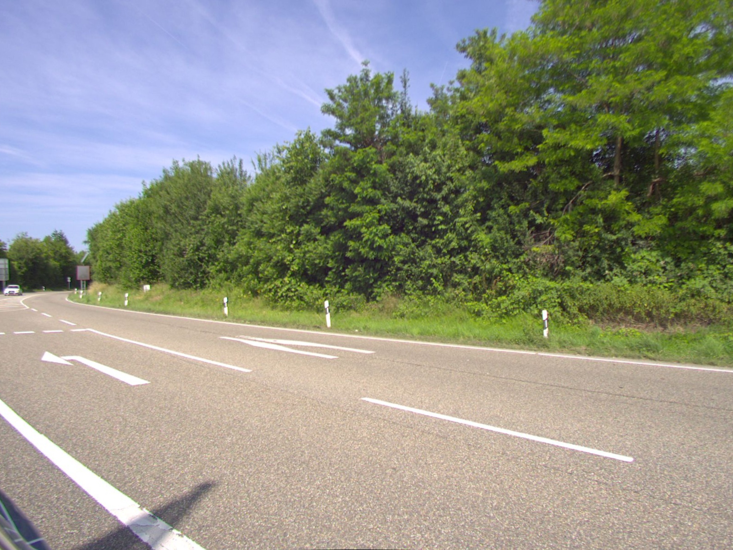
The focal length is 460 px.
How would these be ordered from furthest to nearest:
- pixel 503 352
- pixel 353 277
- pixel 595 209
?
pixel 353 277
pixel 595 209
pixel 503 352

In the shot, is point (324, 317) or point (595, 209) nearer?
point (595, 209)

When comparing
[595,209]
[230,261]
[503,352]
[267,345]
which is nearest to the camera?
[503,352]

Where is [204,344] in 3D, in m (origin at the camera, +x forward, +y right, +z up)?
(11.81, -4.22, -1.75)

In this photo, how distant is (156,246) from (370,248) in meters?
25.8

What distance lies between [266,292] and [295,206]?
474 cm

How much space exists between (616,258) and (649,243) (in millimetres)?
1063

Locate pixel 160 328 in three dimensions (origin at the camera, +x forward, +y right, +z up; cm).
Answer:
(1653, -752, -190)

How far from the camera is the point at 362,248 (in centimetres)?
1851

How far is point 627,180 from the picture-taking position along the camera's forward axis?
15.5 meters

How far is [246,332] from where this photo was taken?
1530 cm

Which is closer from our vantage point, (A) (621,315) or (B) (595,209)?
(A) (621,315)

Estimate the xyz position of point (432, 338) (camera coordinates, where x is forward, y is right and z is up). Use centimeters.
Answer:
(1354, 195, -181)

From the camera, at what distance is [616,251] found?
14.3 metres

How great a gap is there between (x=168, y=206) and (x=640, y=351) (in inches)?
1182

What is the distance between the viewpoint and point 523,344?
11863mm

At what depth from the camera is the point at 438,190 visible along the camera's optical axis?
17.5 metres

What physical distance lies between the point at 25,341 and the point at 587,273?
16.2 meters

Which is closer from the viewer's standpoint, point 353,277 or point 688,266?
point 688,266

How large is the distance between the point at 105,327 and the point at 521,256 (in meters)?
15.0

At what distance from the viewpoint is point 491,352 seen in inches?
431

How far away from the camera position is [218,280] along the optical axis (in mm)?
29040

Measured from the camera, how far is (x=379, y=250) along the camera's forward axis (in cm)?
1880
